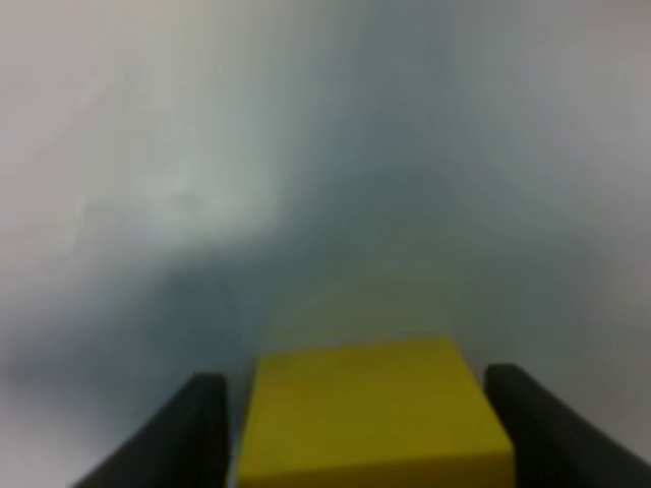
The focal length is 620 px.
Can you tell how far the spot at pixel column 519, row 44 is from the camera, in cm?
approx. 11.7 cm

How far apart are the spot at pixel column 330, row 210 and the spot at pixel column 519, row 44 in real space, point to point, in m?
approx. 0.048 m

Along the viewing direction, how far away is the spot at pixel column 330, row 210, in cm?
approx. 12.5 cm

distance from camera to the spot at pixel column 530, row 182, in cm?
approx. 12.3 cm

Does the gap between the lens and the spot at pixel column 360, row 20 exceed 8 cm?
yes

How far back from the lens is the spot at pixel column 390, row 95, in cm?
approx. 12.0 cm

